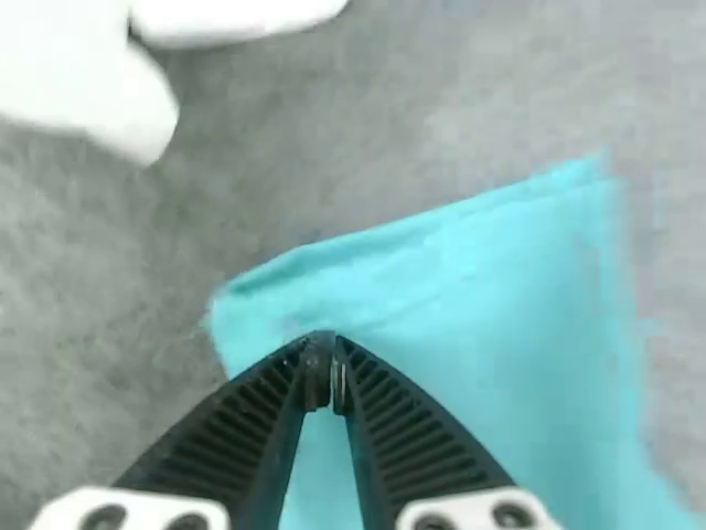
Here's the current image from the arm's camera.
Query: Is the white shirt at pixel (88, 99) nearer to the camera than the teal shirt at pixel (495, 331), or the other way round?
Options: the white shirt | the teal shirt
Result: the white shirt
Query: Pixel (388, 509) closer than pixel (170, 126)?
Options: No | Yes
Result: Yes
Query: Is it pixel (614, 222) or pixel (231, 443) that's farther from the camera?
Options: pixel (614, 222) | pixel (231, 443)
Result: pixel (614, 222)
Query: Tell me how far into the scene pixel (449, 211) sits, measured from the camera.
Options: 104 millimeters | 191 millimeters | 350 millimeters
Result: 191 millimeters
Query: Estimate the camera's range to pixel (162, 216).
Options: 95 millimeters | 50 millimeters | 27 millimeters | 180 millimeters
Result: 180 millimeters
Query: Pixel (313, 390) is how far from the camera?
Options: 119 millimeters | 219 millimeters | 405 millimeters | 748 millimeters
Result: 119 millimeters
